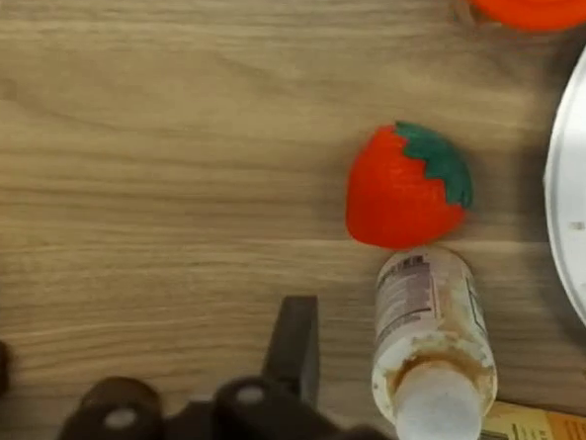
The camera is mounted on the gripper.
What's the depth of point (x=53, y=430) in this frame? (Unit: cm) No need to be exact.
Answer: Estimated at 36 centimeters.
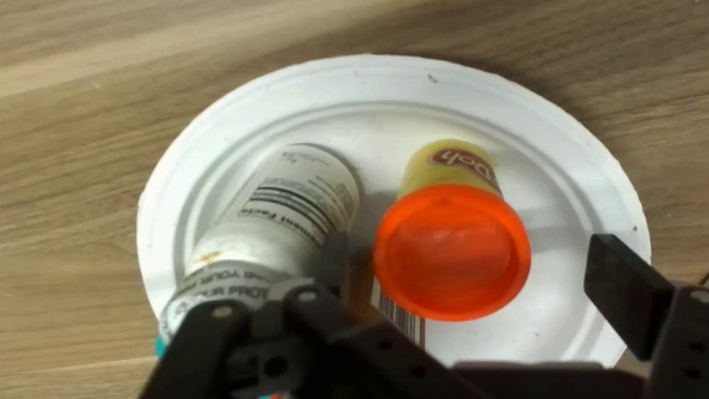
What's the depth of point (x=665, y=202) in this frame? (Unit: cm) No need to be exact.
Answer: Estimated at 20 centimeters.
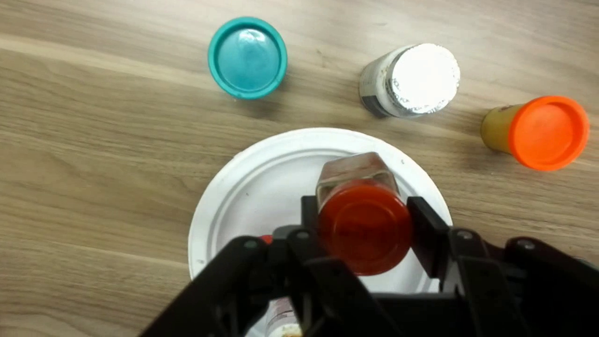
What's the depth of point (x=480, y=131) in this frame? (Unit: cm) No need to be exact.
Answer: Estimated at 29 centimeters.
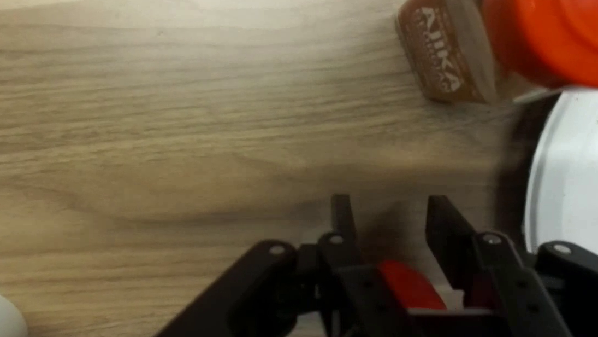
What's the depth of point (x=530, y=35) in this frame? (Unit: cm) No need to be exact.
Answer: Estimated at 7 centimeters.
